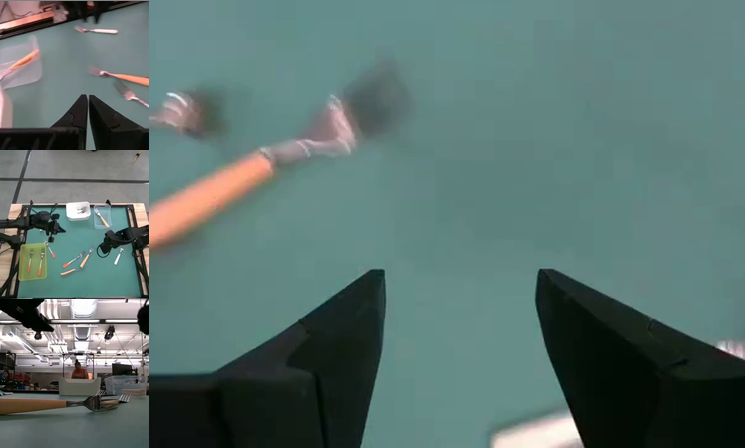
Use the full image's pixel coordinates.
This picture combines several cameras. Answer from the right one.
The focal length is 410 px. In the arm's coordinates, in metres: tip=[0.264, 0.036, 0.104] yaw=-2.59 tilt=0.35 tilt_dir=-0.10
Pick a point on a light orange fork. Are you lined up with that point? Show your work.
Light orange fork: at (224, 187)
Spot straight below the gripper: (511, 224)
Error right in the picture ≈ -0.174 m
Error up in the picture ≈ 0.017 m
Picture right, in the arm's axes = (cos(yaw), sin(yaw)) = (cos(-2.59), sin(-2.59)) = (-0.852, -0.524)
Picture up, in the arm's axes = (-sin(yaw), cos(yaw)) = (0.524, -0.852)
Move = error right × picture right + error up × picture up = -0.174 × (-0.852, -0.524) + 0.017 × (0.524, -0.852) = (0.157, 0.077) m
Target = tip + move = (0.264, 0.036) + (0.157, 0.077) = (0.421, 0.113) m
Length of the move = √(0.157² + 0.077²) = 0.175 m
Lined up (within 0.02 m)? 0.175 ≥ 0.02, so no
